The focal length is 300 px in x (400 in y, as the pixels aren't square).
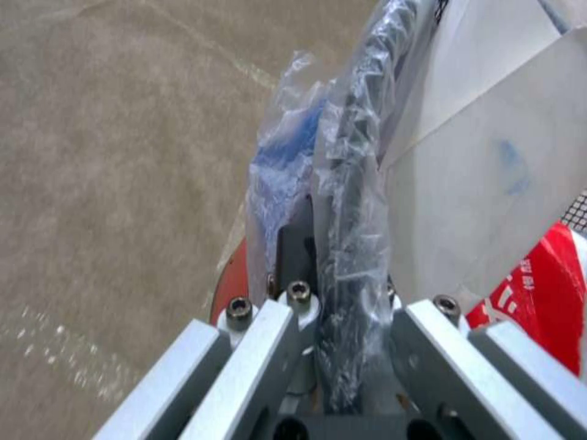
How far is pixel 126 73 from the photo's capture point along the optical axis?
662 millimetres

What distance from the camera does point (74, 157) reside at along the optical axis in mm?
544

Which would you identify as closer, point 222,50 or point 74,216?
point 74,216

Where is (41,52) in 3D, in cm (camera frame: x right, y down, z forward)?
(-53.8, -26.4, 62.9)

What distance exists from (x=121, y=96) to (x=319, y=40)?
0.567 m

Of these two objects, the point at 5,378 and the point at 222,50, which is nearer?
the point at 5,378

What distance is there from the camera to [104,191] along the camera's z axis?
0.530 metres

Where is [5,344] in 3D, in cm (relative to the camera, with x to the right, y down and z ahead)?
(-39.2, 13.0, 40.0)

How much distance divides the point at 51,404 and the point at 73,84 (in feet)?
1.564

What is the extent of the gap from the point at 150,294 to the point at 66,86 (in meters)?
0.405

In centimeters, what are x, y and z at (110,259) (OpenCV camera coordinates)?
(-29.8, 5.2, 48.1)

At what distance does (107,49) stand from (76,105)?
0.490 feet

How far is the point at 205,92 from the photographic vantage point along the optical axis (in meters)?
0.696

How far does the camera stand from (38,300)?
0.431 metres

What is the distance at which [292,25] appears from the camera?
0.907 meters

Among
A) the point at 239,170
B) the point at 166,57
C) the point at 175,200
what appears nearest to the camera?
the point at 175,200

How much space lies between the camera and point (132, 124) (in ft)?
1.989

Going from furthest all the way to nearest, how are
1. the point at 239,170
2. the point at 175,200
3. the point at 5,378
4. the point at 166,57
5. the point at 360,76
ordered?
the point at 166,57 → the point at 239,170 → the point at 175,200 → the point at 5,378 → the point at 360,76

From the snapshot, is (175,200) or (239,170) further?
(239,170)

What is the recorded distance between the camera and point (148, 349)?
438 millimetres

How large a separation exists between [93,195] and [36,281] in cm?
13.3

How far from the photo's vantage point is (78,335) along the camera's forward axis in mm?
425

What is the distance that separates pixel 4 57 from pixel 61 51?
9.5 cm
